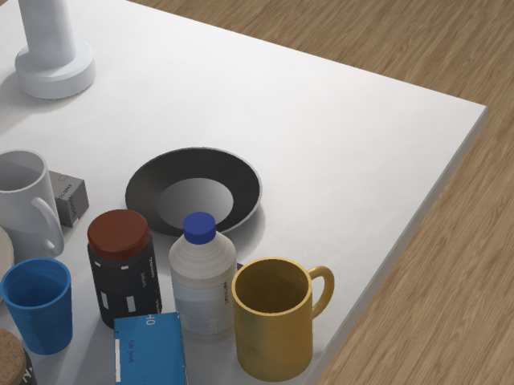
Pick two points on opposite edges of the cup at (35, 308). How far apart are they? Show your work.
Actual span ~ 9.4 cm
Edges: (34, 257), (37, 354)
Span in pixels = sqrt((37 - 34)**2 + (354 - 257)**2) = 97 px
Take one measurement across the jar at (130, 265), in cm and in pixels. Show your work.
Actual span ~ 6.0 cm
Edges: (93, 273), (155, 261)
Span in pixels = sqrt((155 - 93)**2 + (273 - 261)**2) = 63 px
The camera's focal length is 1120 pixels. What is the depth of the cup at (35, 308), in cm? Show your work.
Distance = focal length * actual span / span in pixels = 1120 * 9.4 / 97 = 108.5 cm
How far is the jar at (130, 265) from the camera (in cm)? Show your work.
Distance = focal length * actual span / span in pixels = 1120 * 6.0 / 63 = 106.7 cm
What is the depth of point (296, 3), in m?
2.680
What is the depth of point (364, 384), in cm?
183.2
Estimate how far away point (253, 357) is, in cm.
103.6
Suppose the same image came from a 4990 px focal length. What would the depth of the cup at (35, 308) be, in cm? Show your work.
Distance = focal length * actual span / span in pixels = 4990 * 9.4 / 97 = 483.6 cm
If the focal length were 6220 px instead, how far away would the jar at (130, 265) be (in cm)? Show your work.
Distance = focal length * actual span / span in pixels = 6220 * 6.0 / 63 = 592.4 cm
